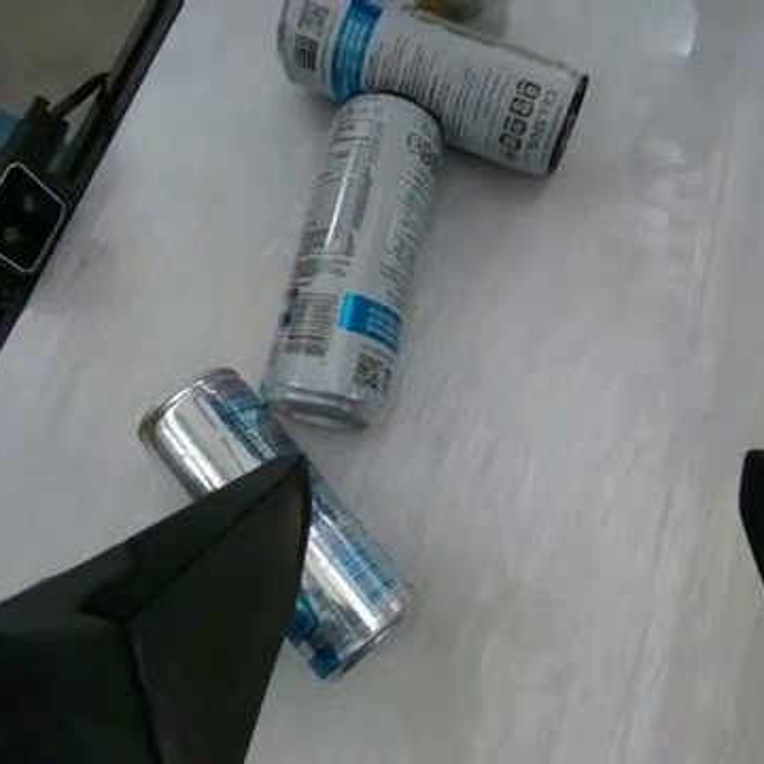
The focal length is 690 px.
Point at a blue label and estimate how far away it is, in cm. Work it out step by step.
Pixel: (368, 317)
Endpoints: (342, 307), (400, 334)
Size in pixels = sqrt((400 - 342)**2 + (334 - 307)**2) = 64 px
True size ~ 2.8 cm
Depth = focal length * true size / size in pixels = 690 * 2.8 / 64 = 30.2 cm
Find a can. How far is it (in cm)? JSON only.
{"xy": [213, 433], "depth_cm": 29.8}
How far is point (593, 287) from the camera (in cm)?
36.7
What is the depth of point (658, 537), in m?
0.332
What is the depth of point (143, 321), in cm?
35.6
